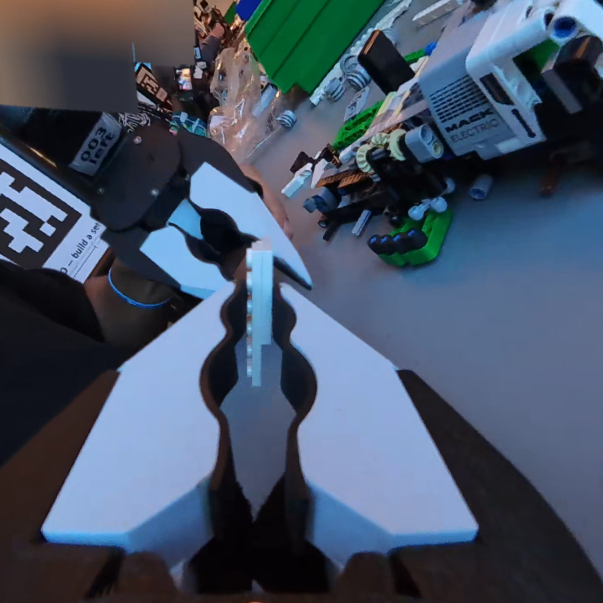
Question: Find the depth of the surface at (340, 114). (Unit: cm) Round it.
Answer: About 44cm.

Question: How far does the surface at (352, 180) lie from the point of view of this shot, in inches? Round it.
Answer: About 11in.

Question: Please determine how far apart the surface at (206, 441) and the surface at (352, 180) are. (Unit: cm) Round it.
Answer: About 23cm.

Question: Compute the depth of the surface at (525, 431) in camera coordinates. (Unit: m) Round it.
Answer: About 0.13m.

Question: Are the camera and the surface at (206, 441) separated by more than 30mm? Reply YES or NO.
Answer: YES.

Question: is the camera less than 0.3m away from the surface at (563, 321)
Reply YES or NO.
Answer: YES.

